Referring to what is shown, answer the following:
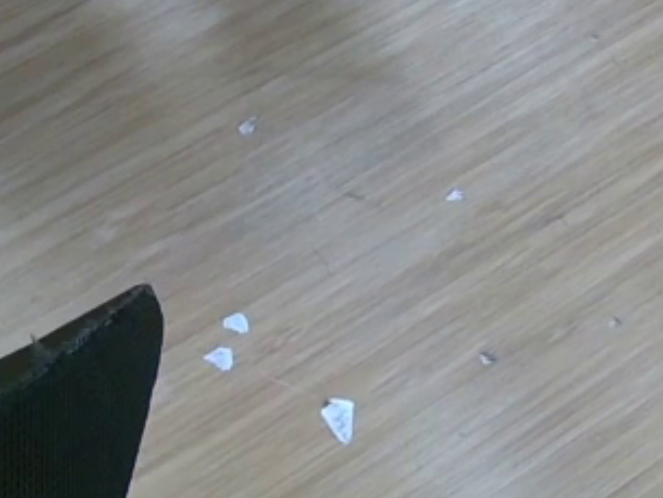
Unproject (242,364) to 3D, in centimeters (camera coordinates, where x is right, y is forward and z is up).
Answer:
(-2.3, 23.0, -3.0)

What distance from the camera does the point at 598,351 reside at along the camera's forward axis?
268 millimetres

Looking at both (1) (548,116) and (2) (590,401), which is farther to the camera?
(2) (590,401)

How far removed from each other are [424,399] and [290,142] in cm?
9.1

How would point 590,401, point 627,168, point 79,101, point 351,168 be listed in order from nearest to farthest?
point 79,101 < point 351,168 < point 627,168 < point 590,401

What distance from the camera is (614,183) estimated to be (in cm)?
24.3

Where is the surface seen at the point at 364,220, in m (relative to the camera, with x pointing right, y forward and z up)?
(0.009, 0.224, 0.007)

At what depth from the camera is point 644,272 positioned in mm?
261

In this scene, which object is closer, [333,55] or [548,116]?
[333,55]

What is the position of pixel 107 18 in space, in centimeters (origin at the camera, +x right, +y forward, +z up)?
(-4.7, 18.6, 4.9)

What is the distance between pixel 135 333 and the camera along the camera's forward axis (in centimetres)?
14.2

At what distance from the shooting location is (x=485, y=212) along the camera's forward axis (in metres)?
0.234

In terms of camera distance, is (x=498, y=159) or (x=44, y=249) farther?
(x=498, y=159)

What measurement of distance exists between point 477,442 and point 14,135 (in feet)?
0.526

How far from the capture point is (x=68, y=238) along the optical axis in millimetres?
203

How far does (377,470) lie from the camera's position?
0.847 ft

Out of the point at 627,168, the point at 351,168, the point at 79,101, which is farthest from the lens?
the point at 627,168

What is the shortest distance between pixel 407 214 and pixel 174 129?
0.064 meters

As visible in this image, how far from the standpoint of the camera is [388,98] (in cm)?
21.2

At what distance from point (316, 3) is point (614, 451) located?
0.186 metres

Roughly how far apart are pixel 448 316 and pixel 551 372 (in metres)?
0.045

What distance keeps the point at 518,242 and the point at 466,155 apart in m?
0.033

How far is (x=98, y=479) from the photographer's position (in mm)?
127
